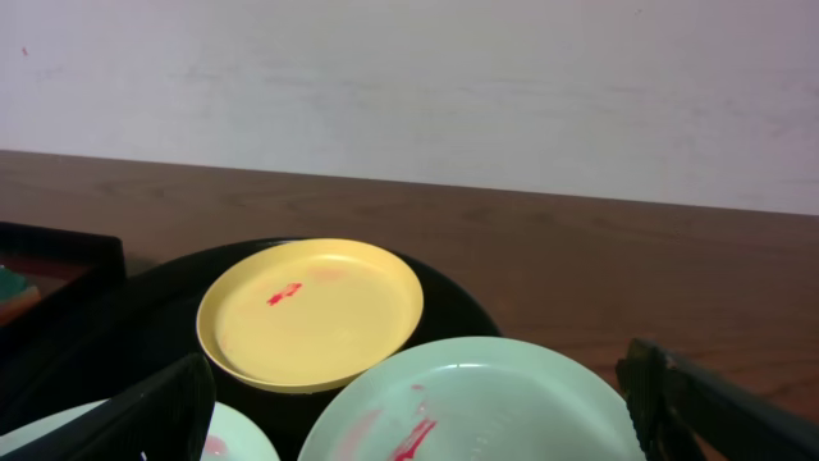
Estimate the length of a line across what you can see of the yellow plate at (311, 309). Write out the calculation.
True span ≈ 18.1 cm
Opposite edges: (197, 316), (420, 316)
Span in pixels = 420 - 197 = 223 px
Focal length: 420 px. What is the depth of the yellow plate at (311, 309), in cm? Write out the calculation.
Depth = focal length × true span / span in pixels = 420 × 18.1 / 223 = 34.1 cm
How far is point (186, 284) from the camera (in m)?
0.385
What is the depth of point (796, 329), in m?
0.361
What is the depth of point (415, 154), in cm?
60.6
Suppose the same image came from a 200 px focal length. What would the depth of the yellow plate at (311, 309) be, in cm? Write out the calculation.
Depth = focal length × true span / span in pixels = 200 × 18.1 / 223 = 16.2 cm
